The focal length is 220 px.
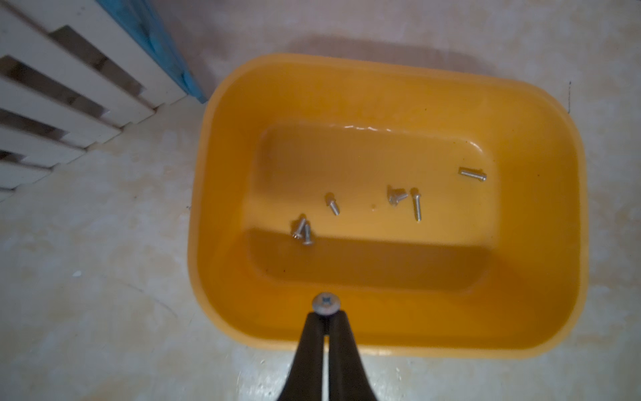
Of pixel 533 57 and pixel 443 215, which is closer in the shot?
pixel 443 215

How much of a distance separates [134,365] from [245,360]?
8.8 centimetres

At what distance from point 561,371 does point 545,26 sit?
12.23 inches

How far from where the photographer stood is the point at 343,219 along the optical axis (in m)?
0.20

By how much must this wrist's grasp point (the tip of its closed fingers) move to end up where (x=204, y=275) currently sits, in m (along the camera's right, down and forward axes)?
(-0.069, -0.009, 0.034)

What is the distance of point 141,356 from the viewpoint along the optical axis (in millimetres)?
181

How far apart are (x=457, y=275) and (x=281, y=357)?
165mm

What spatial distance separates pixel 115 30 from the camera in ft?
0.42

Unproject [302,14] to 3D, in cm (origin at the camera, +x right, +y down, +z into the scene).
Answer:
(-2.0, -16.1, 21.0)

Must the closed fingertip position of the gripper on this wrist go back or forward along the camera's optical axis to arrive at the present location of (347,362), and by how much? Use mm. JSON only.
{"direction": "back", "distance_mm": 29}

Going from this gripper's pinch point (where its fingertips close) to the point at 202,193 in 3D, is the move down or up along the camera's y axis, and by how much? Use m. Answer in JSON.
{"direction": "up", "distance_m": 0.053}

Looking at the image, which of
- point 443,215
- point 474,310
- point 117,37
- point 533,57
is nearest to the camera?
point 117,37

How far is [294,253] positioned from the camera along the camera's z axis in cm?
19.0

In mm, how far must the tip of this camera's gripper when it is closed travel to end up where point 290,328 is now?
51

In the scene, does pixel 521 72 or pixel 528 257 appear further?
pixel 521 72

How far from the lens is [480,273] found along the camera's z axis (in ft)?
0.65

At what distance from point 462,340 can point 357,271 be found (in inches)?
3.22

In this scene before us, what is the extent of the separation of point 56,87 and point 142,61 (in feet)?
0.18

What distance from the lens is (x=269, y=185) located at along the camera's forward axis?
19.2 centimetres

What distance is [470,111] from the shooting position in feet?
0.58

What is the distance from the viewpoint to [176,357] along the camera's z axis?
18.3 cm

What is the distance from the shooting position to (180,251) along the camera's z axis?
188 millimetres

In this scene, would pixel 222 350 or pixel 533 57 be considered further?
pixel 533 57

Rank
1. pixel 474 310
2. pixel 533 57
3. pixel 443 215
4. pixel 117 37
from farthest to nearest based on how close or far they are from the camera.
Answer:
1. pixel 533 57
2. pixel 443 215
3. pixel 474 310
4. pixel 117 37

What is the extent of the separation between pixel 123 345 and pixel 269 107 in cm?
21.3

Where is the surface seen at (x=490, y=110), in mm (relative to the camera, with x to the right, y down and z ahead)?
(127, -62, 171)

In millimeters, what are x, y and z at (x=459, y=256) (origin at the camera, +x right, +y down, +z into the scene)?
(121, 48, 200)
